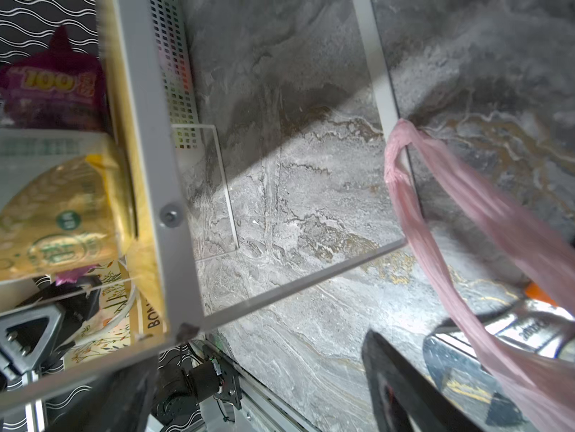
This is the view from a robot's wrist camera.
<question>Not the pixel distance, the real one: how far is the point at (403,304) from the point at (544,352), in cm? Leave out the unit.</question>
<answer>7.1</answer>
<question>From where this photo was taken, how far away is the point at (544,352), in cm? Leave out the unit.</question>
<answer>13.2</answer>
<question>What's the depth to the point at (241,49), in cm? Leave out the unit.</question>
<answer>30.5</answer>
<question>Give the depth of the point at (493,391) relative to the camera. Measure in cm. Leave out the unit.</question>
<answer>15.4</answer>
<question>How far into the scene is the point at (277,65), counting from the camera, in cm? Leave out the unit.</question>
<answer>25.6</answer>
